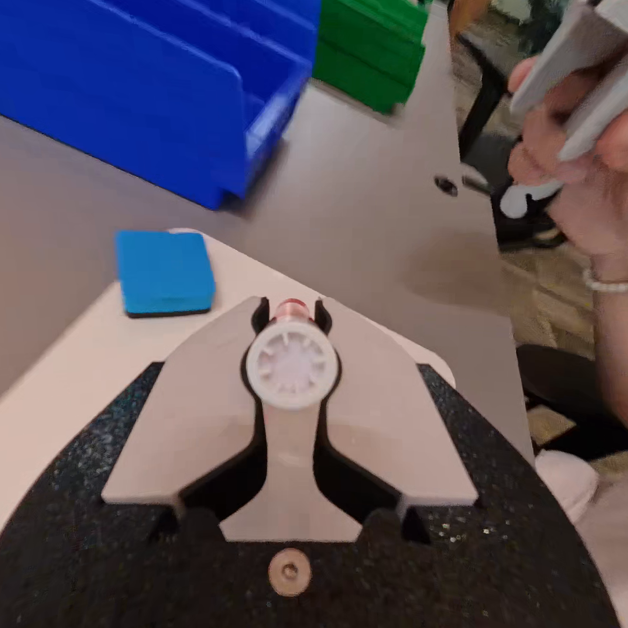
[request] Give me the depth of point <598, 307>. Reply in plain English.
[reply] Maybe 11.6 inches.
[request] Give me the depth of point <66, 3>. Reply in plain English.
[reply] Maybe 6.9 inches.
[request] Give me the depth of point <506, 394>. Reply in plain English.
[reply] Maybe 10.8 inches.
[request] Give me the depth of point <504, 509>. Reply in plain English.
[reply] Maybe 2.4 inches.
[request] Give me the depth of point <111, 25>. Reply in plain English.
[reply] Maybe 7.0 inches.
